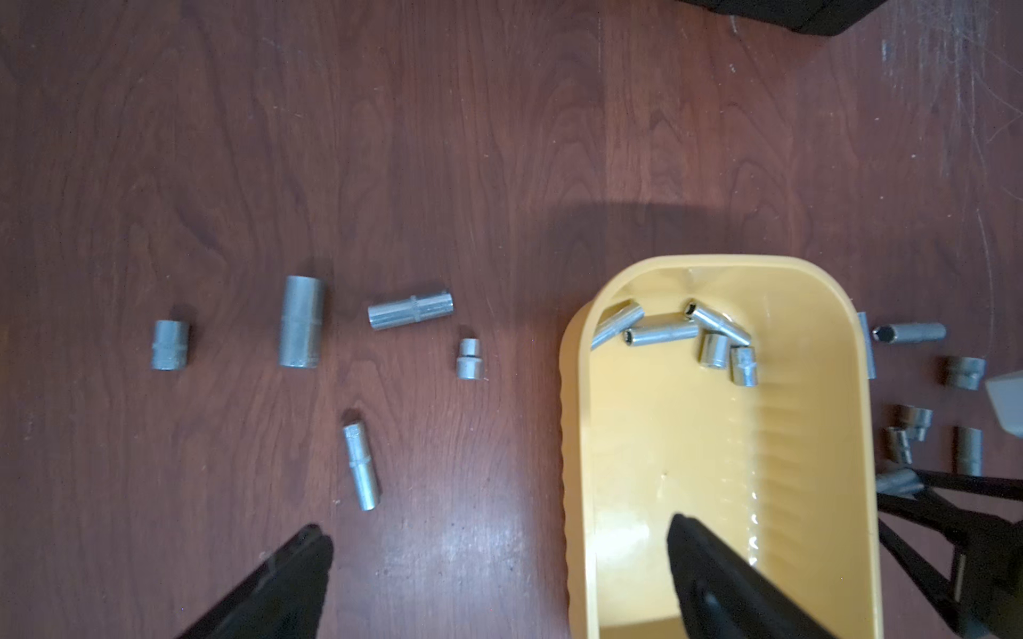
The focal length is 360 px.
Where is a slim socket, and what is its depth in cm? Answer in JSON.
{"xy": [705, 316], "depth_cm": 23.7}
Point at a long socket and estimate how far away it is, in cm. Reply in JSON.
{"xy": [360, 462], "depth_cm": 20.0}
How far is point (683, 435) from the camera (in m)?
0.24
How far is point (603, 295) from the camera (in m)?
0.17
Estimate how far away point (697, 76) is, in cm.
25.6
